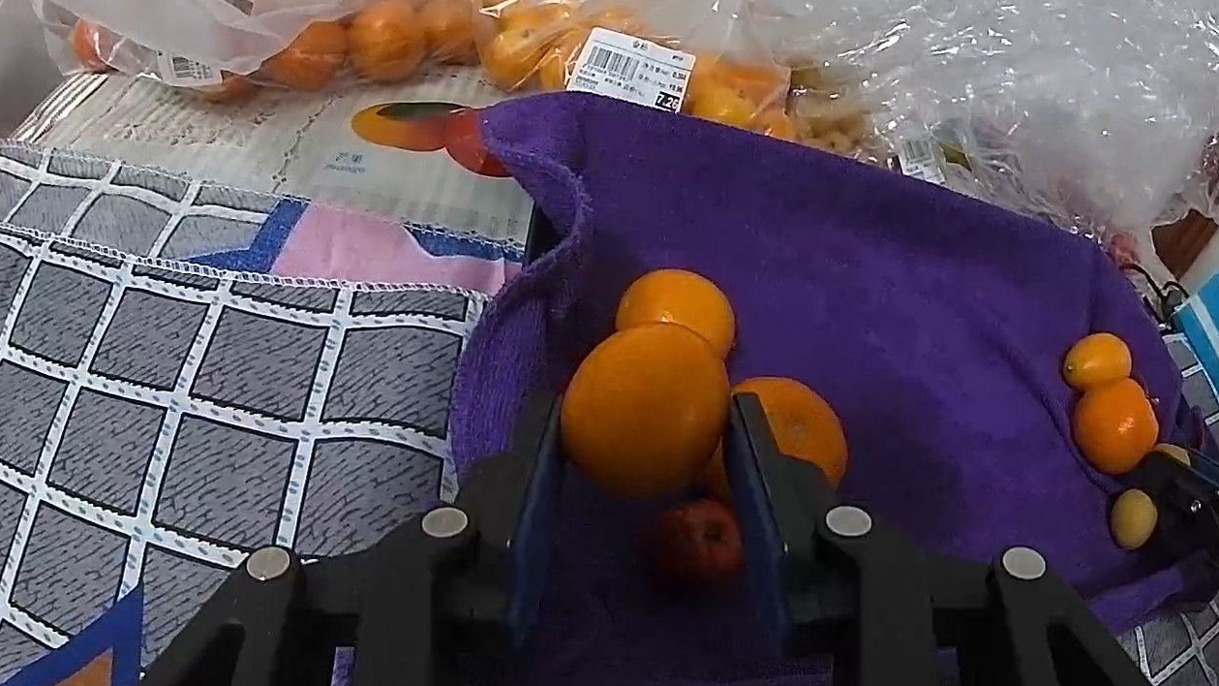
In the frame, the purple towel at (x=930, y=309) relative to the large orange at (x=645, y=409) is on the right.
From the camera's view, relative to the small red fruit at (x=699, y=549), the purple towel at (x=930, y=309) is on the right.
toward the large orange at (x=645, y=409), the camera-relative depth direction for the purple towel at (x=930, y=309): closer
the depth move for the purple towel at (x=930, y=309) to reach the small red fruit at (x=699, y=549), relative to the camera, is closer
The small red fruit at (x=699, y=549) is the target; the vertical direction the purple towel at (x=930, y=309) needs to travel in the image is down.
